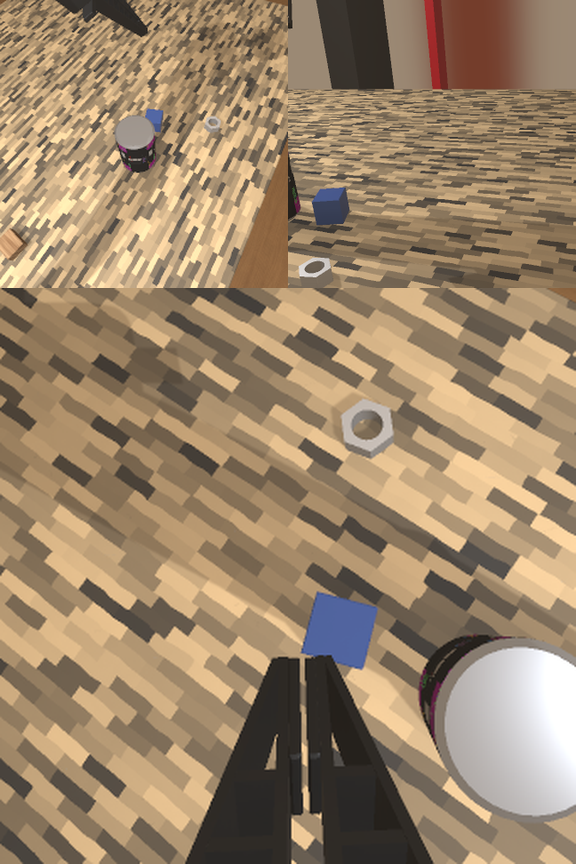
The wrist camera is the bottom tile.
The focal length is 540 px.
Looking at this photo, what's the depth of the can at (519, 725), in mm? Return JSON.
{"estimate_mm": 226}

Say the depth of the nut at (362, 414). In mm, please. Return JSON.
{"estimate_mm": 352}

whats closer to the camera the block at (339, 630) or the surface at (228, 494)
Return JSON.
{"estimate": "block at (339, 630)"}

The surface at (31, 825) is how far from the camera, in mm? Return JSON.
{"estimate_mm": 375}

